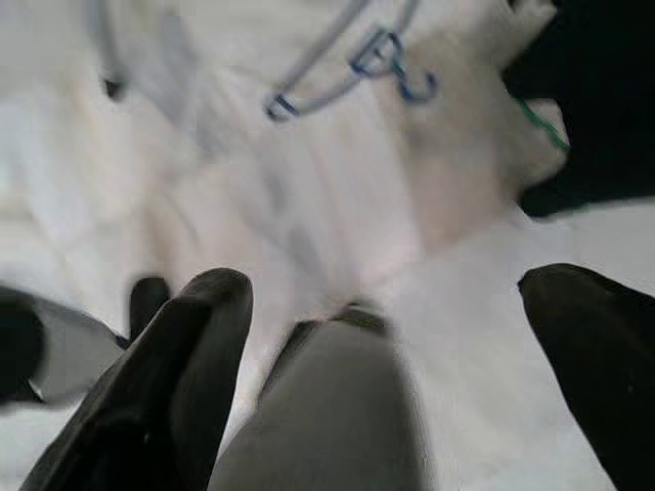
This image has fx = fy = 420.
Input: Distance of point (x=516, y=237) from the lens? I need it in inches.
Output: Around 25.4 in
Input: Distance of point (x=477, y=409) from the lens? I need it in inches.
Output: Around 24.9 in
Input: Distance of point (x=207, y=336) from the lens? I need it in inches.
Output: Around 2.8 in
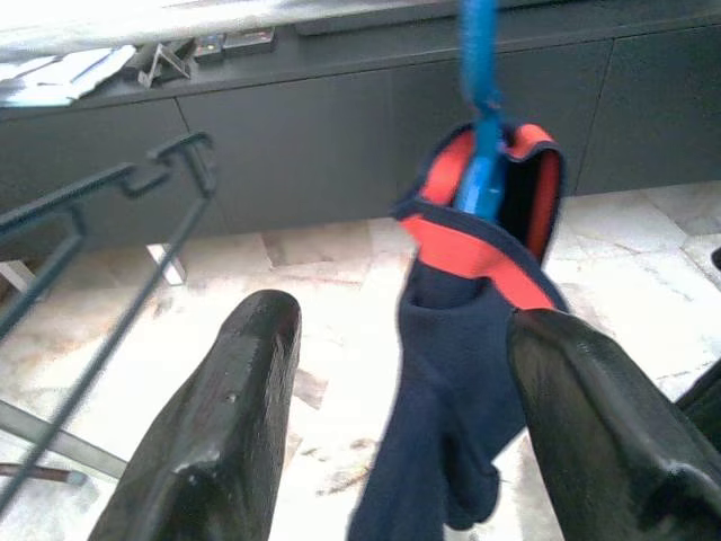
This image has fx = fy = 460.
Input: Distance of the red collar @ (x=480, y=227) from the lens? I need it in inches.
Output: Around 5.8 in
Input: Distance of point (x=131, y=410) from the lens? I need it in inches.
Output: Around 39.0 in
Input: Distance of point (x=561, y=349) from the lens? I need it in inches.
Output: Around 3.1 in
